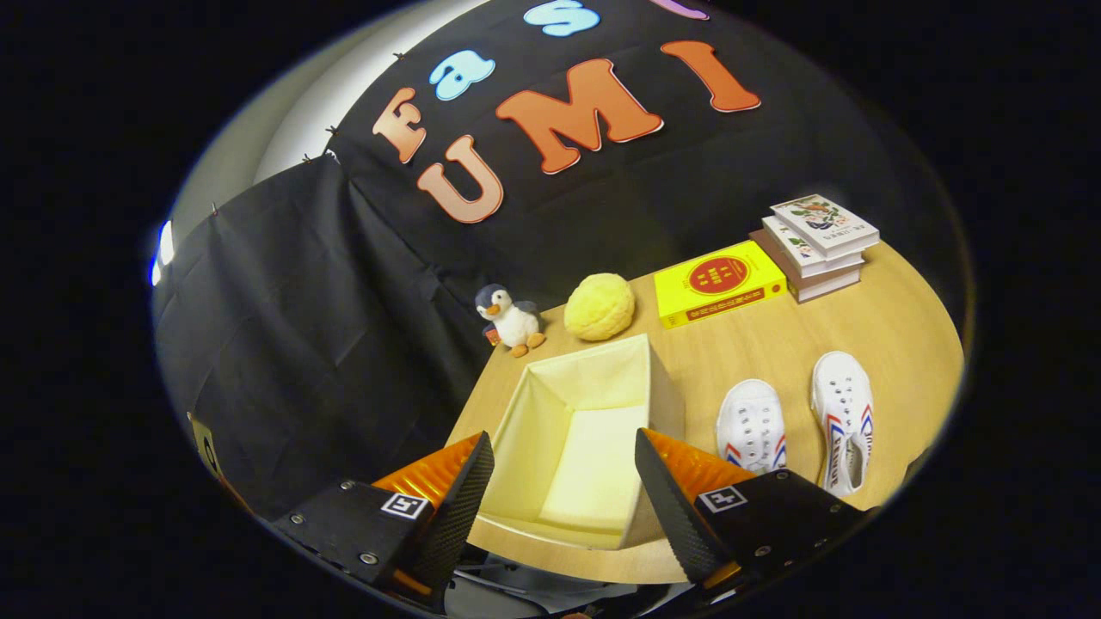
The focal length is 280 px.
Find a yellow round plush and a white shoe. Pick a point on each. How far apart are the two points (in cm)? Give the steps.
Yellow round plush: at (602, 299), depth ≈ 57.5 cm
White shoe: at (751, 435), depth ≈ 24.9 cm
Offset in the image plane ≈ 24.5 cm
Depth offset = 57.5 − 24.9 = 32.6 cm
Distance = √(offset in the image plane² + depth offset²) = √(24.5² + 32.6²) = 40.8 cm
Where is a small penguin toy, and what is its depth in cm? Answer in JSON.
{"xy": [513, 316], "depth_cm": 73.6}
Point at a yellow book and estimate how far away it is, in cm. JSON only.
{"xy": [732, 278], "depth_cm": 48.1}
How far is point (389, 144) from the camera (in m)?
0.66
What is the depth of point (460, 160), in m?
0.69
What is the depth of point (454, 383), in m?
1.08
